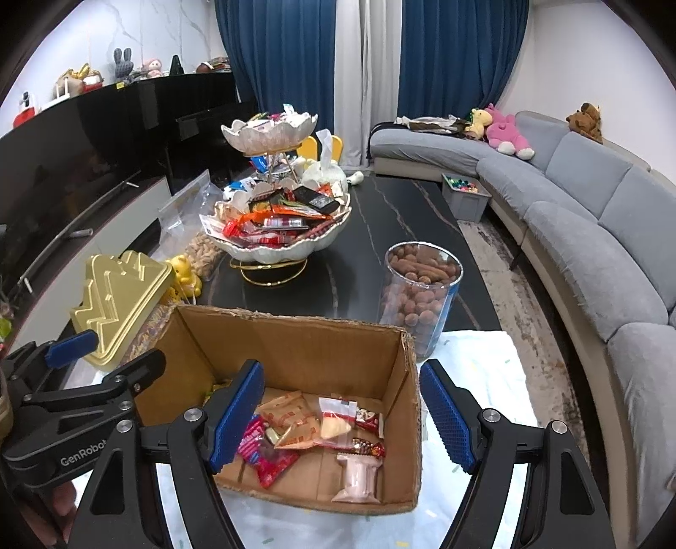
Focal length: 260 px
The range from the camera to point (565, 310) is 70.6 cm.
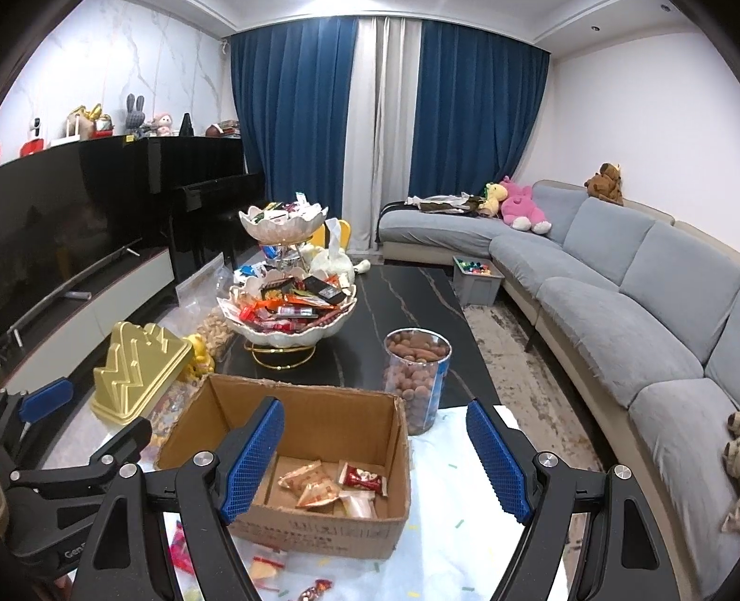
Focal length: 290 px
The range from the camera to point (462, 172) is 241.1 cm.
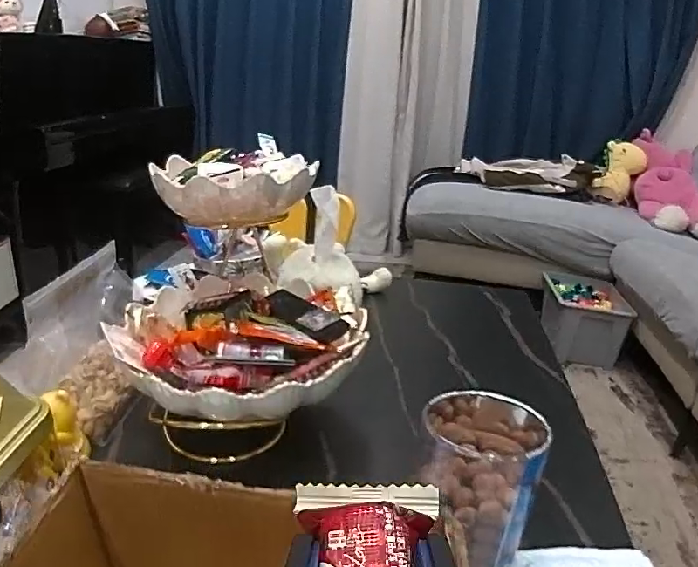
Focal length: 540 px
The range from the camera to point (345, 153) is 255.5 cm.
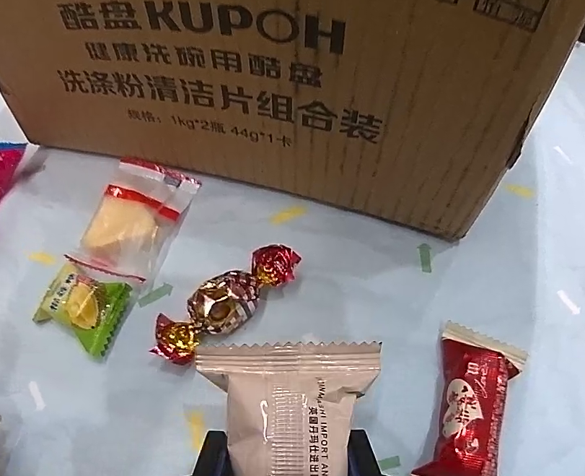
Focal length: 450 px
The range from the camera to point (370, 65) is 12.7 cm.
